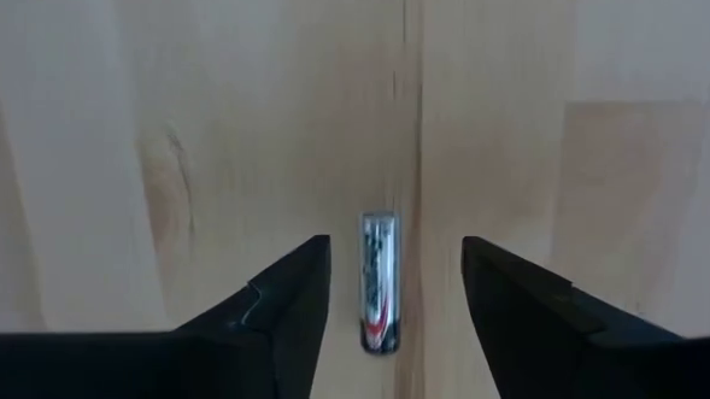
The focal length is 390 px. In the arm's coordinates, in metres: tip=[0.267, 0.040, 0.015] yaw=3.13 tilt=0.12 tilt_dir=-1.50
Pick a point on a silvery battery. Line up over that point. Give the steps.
Silvery battery: at (379, 281)
Spot straight below the gripper: (390, 229)
Gap right in the picture ≈ -0.004 m
Gap up in the picture ≈ -0.017 m
Picture right, in the arm's axes = (cos(yaw), sin(yaw)) = (cos(3.13), sin(3.13)) = (-1.000, 0.012)
Picture up, in the arm's axes = (-sin(yaw), cos(yaw)) = (-0.012, -1.000)
Move = gap right × picture right + gap up × picture up = -0.004 × (-1.000, 0.012) + (-0.017) × (-0.012, -1.000) = (0.004, 0.017) m
Goal = tip + move = (0.267, 0.040) + (0.004, 0.017) = (0.271, 0.057) m
Distance to move = √(0.004² + 0.017²) = 0.017 m
Lined up before moving (within 0.02 m)? 0.017 < 0.02, so yes
